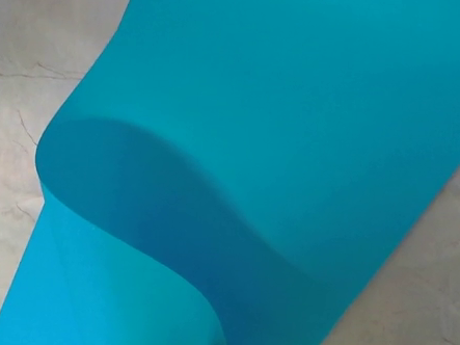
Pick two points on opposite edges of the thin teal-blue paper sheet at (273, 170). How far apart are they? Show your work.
Real size: about 9.5 cm
Endpoints: (108, 44), (386, 257)
Apparent size = sqrt((386 - 108)^2 + (257 - 44)^2) = 350 px
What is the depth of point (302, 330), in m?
0.103
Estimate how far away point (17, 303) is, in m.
0.145
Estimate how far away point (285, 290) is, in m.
0.103
